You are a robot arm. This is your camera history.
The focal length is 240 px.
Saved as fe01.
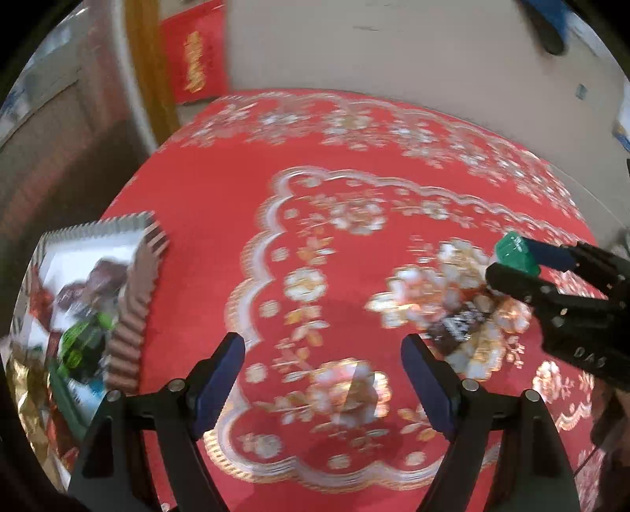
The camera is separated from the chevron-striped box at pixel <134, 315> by 130 mm.
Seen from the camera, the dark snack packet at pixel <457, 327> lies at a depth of 150 mm.
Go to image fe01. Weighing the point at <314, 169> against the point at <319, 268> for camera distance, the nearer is the point at <319, 268>.
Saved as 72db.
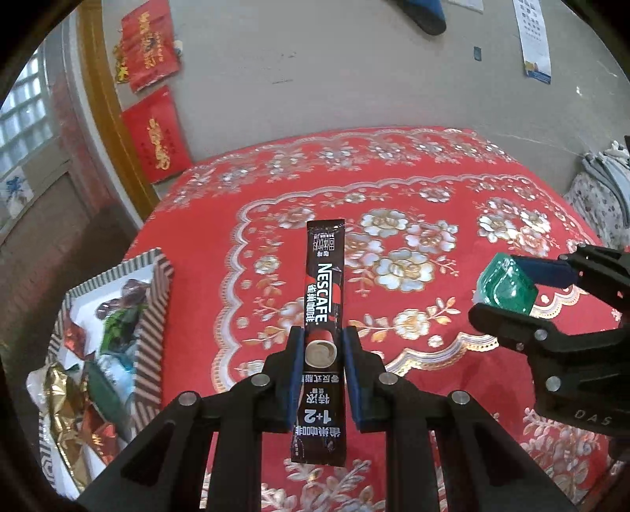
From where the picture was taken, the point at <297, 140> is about 527 mm away.
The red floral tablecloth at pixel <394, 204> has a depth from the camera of 300 mm.
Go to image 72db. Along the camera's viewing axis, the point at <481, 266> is 215 mm out.
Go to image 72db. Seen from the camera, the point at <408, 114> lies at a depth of 525 mm.
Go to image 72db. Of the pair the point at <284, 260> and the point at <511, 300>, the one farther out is the point at <284, 260>.
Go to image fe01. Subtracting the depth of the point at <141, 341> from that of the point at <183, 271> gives 36 mm.
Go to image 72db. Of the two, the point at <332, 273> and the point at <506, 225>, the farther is the point at <506, 225>.
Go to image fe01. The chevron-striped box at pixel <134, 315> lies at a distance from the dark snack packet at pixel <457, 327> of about 229 mm.
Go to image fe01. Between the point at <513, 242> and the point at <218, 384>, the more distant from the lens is the point at <513, 242>.
